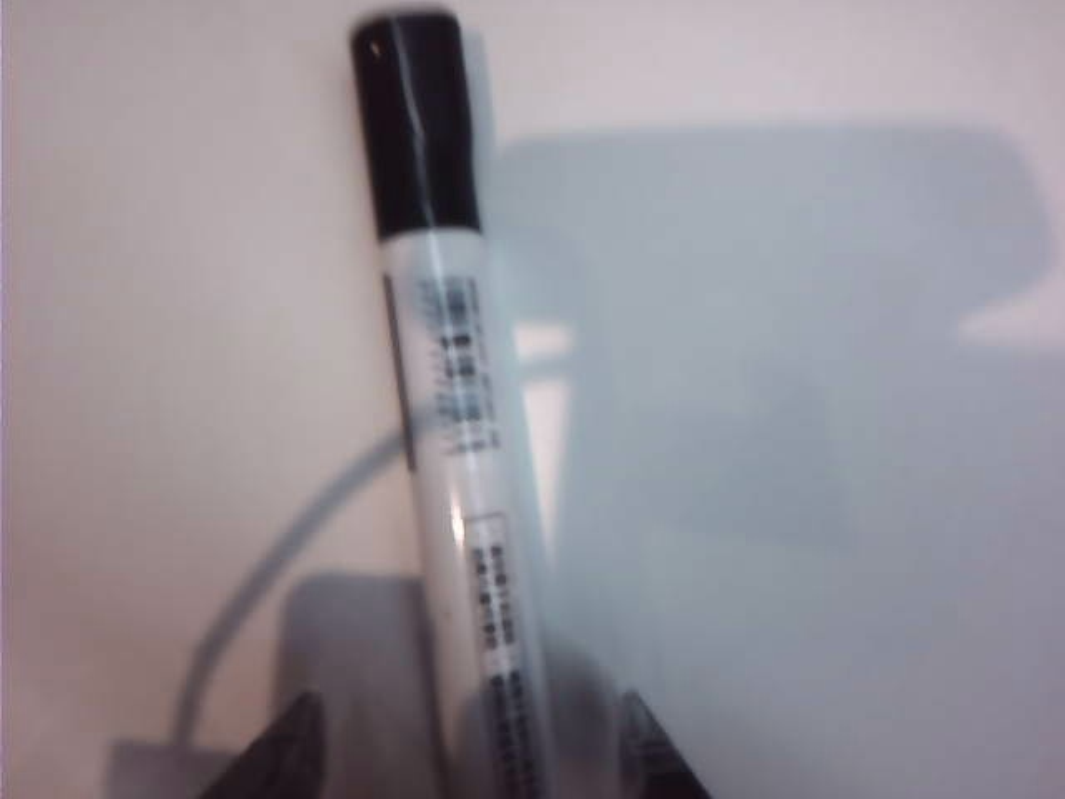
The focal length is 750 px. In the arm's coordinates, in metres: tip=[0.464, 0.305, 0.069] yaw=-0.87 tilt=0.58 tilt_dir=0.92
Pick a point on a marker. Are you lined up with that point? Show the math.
Marker: pixel (450, 431)
Going straight down, the gripper lands at: (472, 689)
Error right in the image ~ -0.004 m
Error up in the image ~ 0.033 m
Image right, in the arm's axes = (cos(yaw), sin(yaw)) = (cos(-0.87), sin(-0.87)) = (0.645, -0.764)
Image up, in the arm's axes = (-sin(yaw), cos(yaw)) = (0.764, 0.645)
Move = error right * image right + error up * image up = -0.004 * (0.645, -0.764) + 0.033 * (0.764, 0.645) = (0.023, 0.024) m
Target = tip + move = (0.464, 0.305) + (0.023, 0.024) = (0.487, 0.329) m
Distance to move = sqrt(0.023**2 + 0.024**2) = 0.033 m
Lined up (within 0.02 m)? 0.033 >= 0.02, so no
